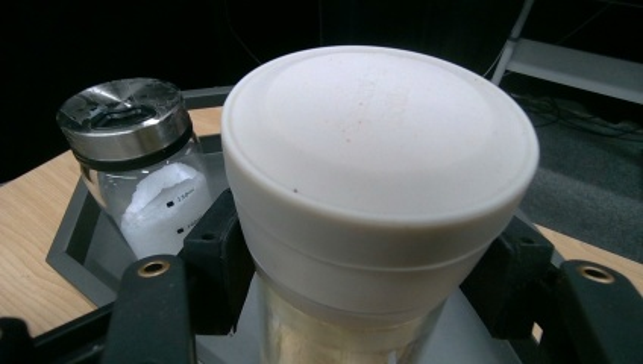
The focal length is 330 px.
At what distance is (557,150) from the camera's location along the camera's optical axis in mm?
1473

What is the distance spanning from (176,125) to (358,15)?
5.736ft

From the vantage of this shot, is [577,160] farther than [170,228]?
Yes

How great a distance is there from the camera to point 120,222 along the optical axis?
0.175m

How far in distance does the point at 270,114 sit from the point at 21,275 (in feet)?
1.371

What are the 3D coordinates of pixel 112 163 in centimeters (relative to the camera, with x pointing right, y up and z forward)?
(-9.6, 0.9, 15.1)

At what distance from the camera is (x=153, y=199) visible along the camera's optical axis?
0.168 metres

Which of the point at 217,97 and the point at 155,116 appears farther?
the point at 217,97

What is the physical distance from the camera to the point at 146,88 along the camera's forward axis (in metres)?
0.168

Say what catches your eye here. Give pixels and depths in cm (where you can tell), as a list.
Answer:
- white-capped jar (379,173): 5.4 cm
- steel-lidded glass jar (141,161)

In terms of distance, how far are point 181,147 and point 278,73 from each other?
0.113 metres

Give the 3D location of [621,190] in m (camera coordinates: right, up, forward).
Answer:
(1.191, -0.034, 1.299)

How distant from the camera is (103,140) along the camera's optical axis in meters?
0.142

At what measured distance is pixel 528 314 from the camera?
0.240ft

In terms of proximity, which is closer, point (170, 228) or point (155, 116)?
point (155, 116)

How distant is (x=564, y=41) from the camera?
4.730 feet

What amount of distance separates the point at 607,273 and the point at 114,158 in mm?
174

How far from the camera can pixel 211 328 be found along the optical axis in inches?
2.93
